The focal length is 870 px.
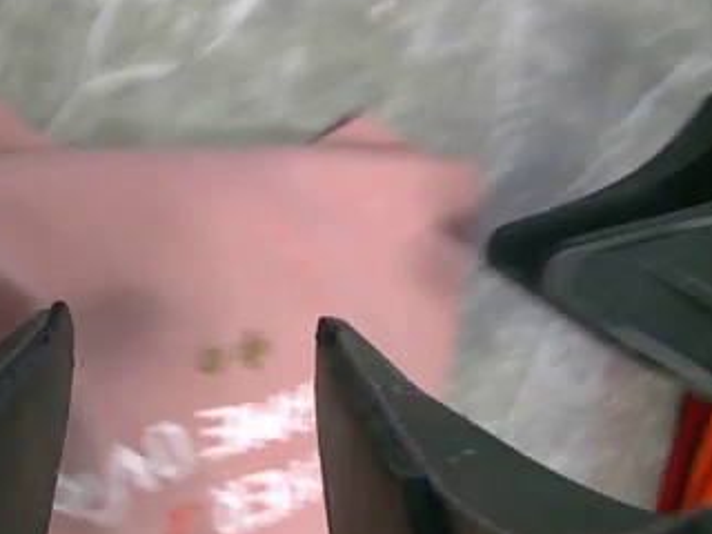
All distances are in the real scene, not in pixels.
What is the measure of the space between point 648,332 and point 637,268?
20 mm

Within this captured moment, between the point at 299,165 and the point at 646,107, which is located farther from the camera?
the point at 646,107

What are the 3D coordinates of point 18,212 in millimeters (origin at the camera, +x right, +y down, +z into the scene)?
(-68, -11, 169)

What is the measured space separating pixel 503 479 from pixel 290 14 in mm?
200

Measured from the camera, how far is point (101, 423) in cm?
19.1

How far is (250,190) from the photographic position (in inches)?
8.89

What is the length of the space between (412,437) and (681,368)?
0.651 feet

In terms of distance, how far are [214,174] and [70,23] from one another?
1.99 inches

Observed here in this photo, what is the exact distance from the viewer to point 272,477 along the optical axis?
0.781 feet

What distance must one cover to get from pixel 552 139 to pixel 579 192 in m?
0.045

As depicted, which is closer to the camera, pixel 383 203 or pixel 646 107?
pixel 383 203

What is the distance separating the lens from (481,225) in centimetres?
37.2

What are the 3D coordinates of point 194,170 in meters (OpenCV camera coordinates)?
(-0.040, -0.024, 0.209)

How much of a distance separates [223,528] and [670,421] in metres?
0.462

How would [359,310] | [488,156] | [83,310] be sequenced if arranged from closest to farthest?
1. [83,310]
2. [359,310]
3. [488,156]

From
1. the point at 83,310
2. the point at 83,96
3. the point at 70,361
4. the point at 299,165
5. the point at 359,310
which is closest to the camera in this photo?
the point at 70,361

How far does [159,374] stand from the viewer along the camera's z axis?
204mm

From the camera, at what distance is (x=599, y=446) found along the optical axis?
525 mm

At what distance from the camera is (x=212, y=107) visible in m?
0.240

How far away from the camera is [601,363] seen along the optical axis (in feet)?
1.656

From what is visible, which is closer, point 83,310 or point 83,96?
point 83,310

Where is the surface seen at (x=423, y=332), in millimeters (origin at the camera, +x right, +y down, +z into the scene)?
(22, 22, 304)

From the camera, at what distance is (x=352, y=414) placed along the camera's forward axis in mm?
106
